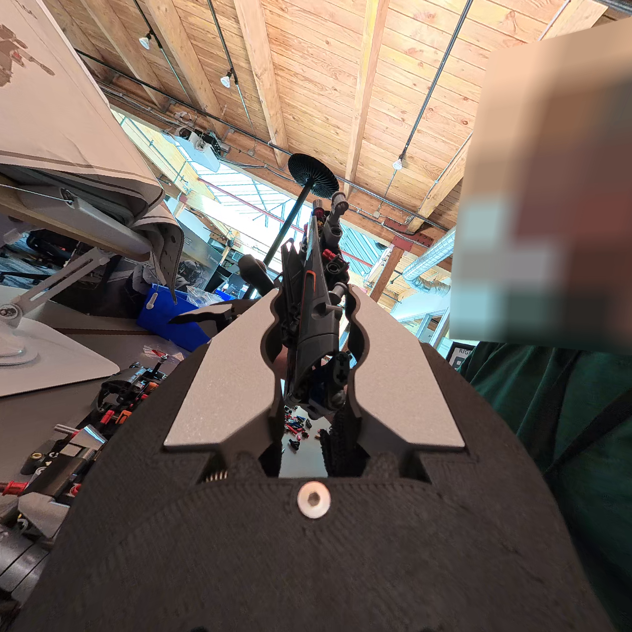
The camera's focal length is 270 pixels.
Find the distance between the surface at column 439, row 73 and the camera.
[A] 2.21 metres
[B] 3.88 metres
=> A
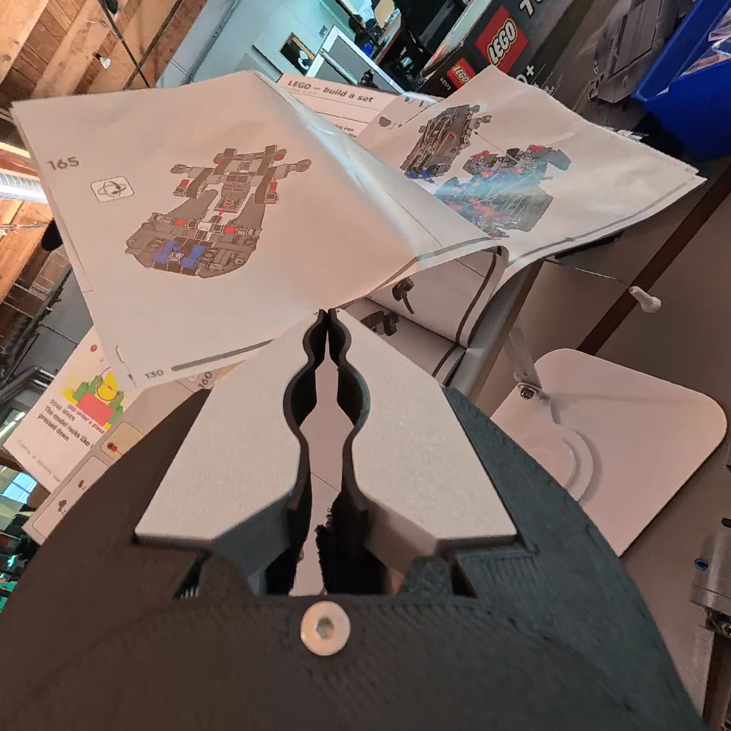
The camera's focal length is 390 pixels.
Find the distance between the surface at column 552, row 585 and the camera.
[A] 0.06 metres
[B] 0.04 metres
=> A
